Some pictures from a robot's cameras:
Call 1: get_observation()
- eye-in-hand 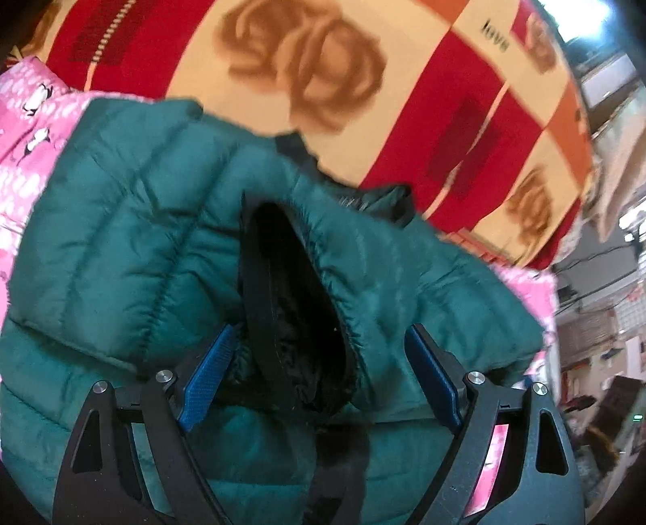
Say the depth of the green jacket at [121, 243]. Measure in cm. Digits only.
9.3
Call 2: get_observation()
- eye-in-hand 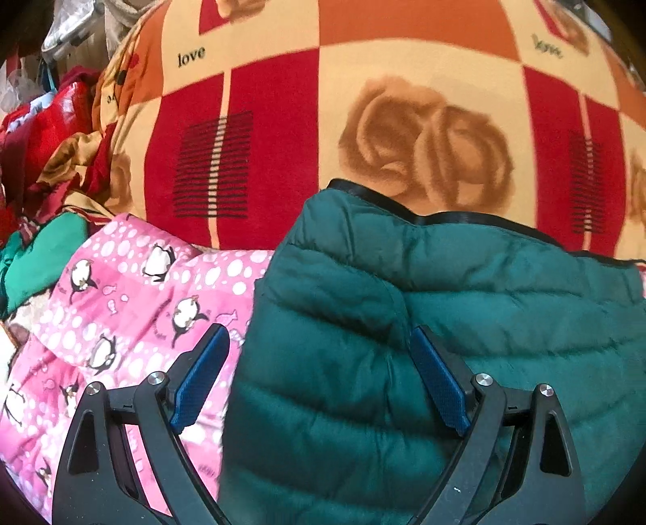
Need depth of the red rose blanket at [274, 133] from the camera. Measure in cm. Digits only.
25.8
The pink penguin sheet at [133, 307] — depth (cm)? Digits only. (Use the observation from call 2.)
22.5
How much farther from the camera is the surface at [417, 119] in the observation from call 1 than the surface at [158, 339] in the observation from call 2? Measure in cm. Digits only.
6.1
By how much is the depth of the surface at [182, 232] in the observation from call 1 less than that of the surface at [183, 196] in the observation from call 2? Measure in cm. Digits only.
17.6
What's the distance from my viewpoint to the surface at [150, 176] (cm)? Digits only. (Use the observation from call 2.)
29.5
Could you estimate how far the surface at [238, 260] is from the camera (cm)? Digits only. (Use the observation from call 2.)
25.7
